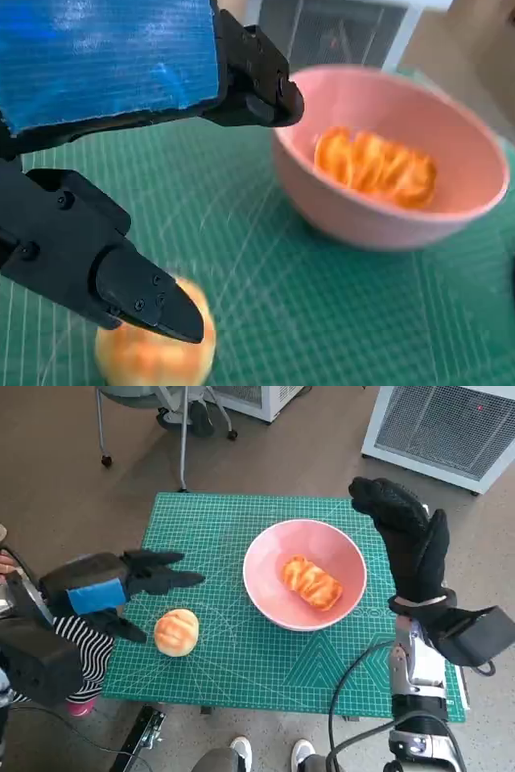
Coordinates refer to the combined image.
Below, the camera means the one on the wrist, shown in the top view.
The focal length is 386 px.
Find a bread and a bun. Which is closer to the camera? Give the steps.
Bread: at (376, 168), depth ≈ 34.5 cm
Bun: at (156, 349), depth ≈ 19.8 cm
Depths: 19.8 < 34.5
Closer to the camera: bun
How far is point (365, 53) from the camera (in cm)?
130.6
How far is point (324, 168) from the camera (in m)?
0.349
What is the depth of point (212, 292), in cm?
29.5
